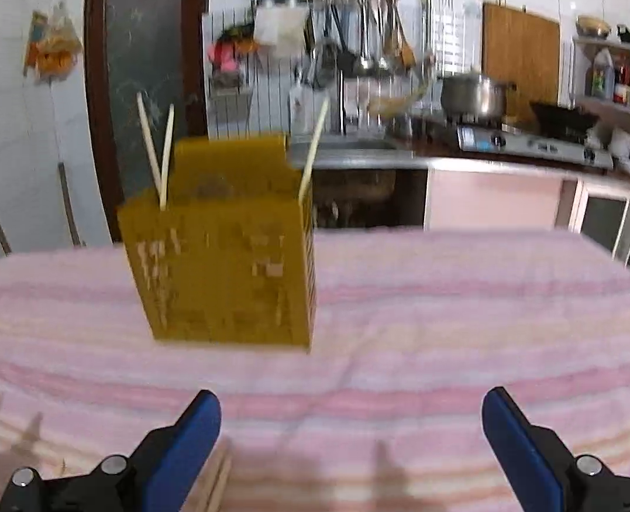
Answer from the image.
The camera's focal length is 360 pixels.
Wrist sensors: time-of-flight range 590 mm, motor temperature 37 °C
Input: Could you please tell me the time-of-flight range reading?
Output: The time-of-flight range reading is 590 mm.
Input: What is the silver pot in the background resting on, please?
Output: On the stove
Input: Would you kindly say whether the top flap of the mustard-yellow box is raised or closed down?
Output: Raised
Input: Given the spot at <568, 121> and the pink striped tablecloth located at <465, 316>, return the one farther from the camera.
Output: From the camera's viewpoint, the farther of the spot at <568, 121> and the pink striped tablecloth located at <465, 316> is the spot at <568, 121>.
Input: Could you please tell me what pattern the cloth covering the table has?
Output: The cloth has a pattern of stripes in pink and pale tones.
